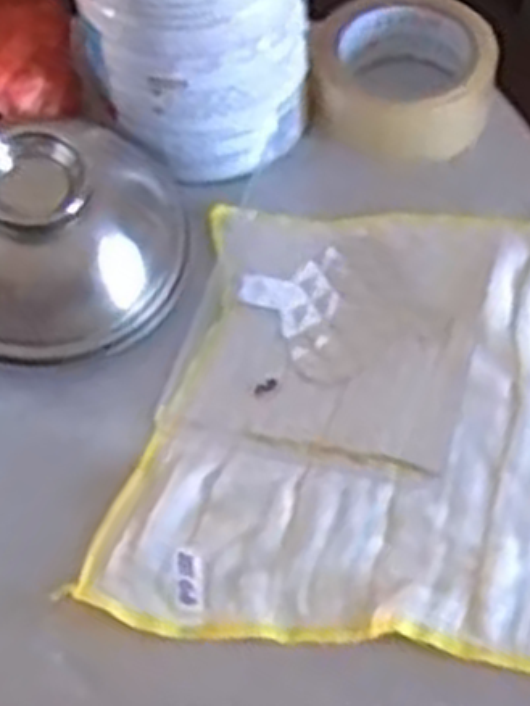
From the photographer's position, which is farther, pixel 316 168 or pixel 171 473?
pixel 316 168

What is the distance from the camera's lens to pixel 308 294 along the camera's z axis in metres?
0.69

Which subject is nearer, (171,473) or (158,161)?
(171,473)

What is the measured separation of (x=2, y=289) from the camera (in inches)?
26.33

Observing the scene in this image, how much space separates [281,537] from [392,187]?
24.7cm

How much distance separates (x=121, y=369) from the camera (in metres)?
0.66

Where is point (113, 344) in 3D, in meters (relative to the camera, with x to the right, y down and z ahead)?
(-0.077, -0.005, 0.668)

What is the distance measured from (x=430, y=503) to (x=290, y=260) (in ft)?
0.54

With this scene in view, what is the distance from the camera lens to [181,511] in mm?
615

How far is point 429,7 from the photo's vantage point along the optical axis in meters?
0.77

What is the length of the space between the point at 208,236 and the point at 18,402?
0.447 ft

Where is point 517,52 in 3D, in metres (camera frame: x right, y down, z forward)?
(0.237, -0.282, 1.194)

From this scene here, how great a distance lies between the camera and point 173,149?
722 mm

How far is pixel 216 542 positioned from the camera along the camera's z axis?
1.979 feet

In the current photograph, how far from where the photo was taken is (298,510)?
61.0cm

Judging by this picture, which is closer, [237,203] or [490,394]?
[490,394]

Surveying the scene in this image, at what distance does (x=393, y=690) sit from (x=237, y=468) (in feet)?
0.43

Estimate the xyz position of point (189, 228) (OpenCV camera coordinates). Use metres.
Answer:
(-0.040, -0.067, 0.693)

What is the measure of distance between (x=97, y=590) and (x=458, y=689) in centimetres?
16.7

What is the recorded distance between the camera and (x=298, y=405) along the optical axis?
0.65 meters

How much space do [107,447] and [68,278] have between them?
9.0 cm
